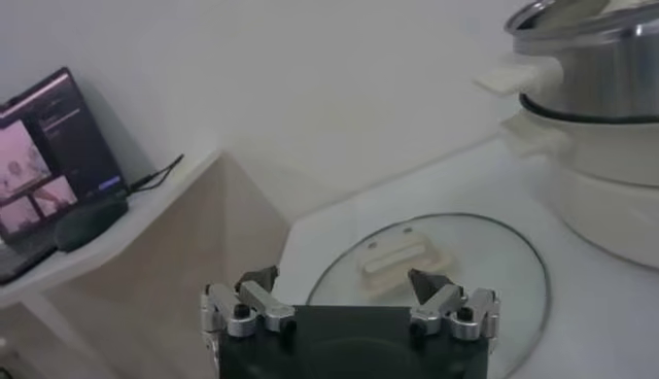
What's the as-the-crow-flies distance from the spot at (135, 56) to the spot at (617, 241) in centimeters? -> ~75.5 centimetres
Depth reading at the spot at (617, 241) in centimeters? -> ~29.6 centimetres
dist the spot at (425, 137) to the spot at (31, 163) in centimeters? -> ~78.4 centimetres
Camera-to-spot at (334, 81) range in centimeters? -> ~60.4 centimetres
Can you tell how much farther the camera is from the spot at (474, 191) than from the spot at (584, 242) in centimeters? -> ~16.3 centimetres
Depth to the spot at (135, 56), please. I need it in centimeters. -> ~62.1 centimetres
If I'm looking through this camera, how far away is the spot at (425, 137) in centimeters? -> ~62.7 centimetres
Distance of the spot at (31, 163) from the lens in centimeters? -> ~67.7 centimetres
